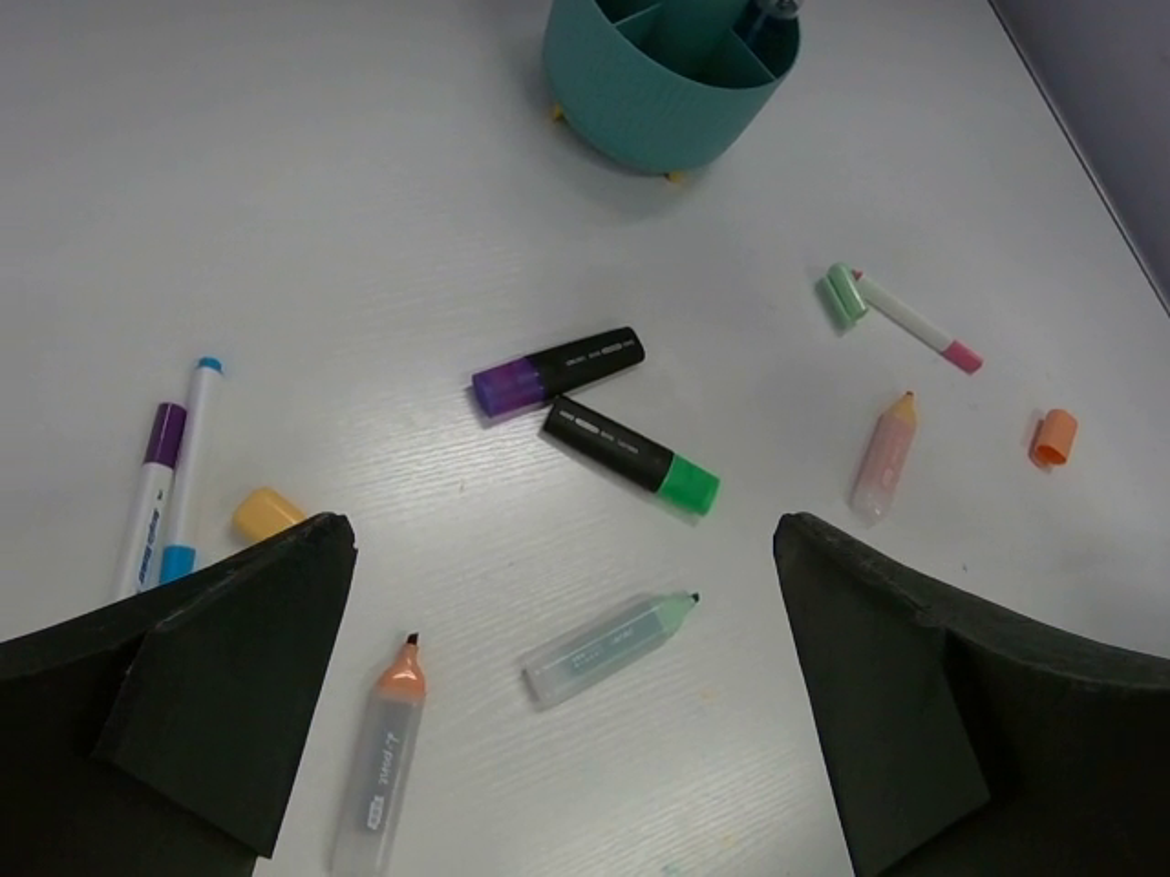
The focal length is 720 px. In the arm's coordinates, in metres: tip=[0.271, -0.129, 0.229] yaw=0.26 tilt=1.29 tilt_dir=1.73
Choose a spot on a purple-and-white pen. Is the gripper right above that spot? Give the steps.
Purple-and-white pen: pixel (143, 528)
Where the gripper would land: (431, 645)
Offset right in the image ≈ -0.128 m
Offset up in the image ≈ 0.043 m
Image right, in the arm's axes = (cos(yaw), sin(yaw)) = (cos(0.26), sin(0.26)) = (0.966, 0.257)
Image up, in the arm's axes = (-sin(yaw), cos(yaw)) = (-0.257, 0.966)
Move = offset right × image right + offset up × image up = -0.128 × (0.966, 0.257) + 0.043 × (-0.257, 0.966) = (-0.135, 0.009) m
Goal = tip + move = (0.271, -0.129) + (-0.135, 0.009) = (0.136, -0.120) m
Length of the move = √((-0.135)² + 0.009²) = 0.135 m
Lined up (within 0.02 m)? 0.135 ≥ 0.02, so no
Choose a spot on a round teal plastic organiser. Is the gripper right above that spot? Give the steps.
Round teal plastic organiser: pixel (660, 119)
Where the gripper would land: (431, 645)
Offset right in the image ≈ 0.102 m
Offset up in the image ≈ 0.294 m
Image right, in the arm's axes = (cos(yaw), sin(yaw)) = (cos(0.26), sin(0.26)) = (0.966, 0.257)
Image up, in the arm's axes = (-sin(yaw), cos(yaw)) = (-0.257, 0.966)
Move = offset right × image right + offset up × image up = 0.102 × (0.966, 0.257) + 0.294 × (-0.257, 0.966) = (0.023, 0.310) m
Goal = tip + move = (0.271, -0.129) + (0.023, 0.310) = (0.294, 0.181) m
Length of the move = √(0.023² + 0.310²) = 0.311 m
Lined up (within 0.02 m)? 0.311 ≥ 0.02, so no
